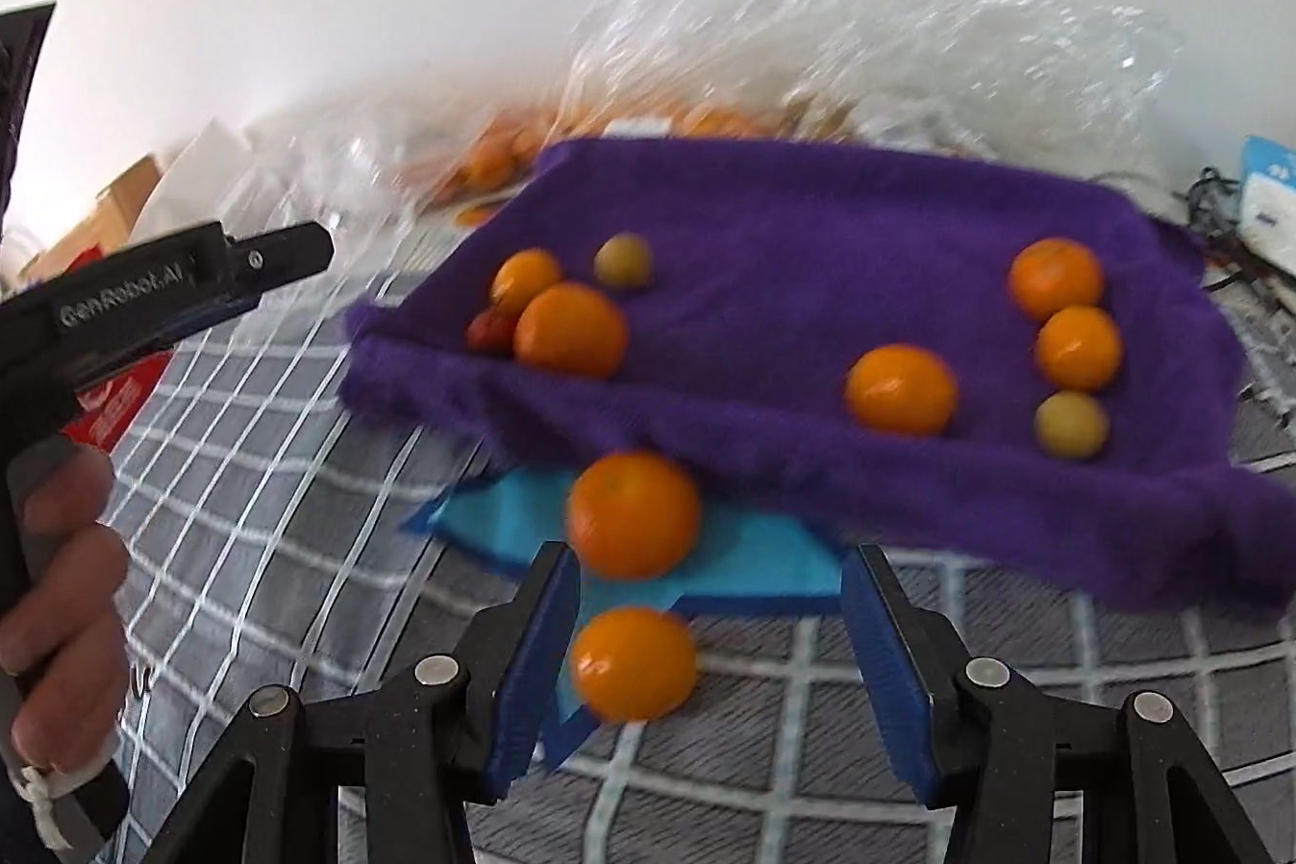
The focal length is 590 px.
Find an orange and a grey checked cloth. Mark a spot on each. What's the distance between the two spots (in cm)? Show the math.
Orange: at (630, 512), depth ≈ 16.5 cm
Grey checked cloth: at (736, 846), depth ≈ 11.7 cm
Offset across the image ≈ 8.4 cm
Depth offset = 16.5 - 11.7 = 4.8 cm
Distance = √(offset across the image² + depth offset²) = √(8.4² + 4.8²) = 9.7 cm
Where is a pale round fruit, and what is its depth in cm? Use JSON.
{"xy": [1073, 421], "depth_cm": 17.0}
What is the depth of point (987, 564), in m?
0.16
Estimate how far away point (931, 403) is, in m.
0.18
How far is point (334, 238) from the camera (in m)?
0.34
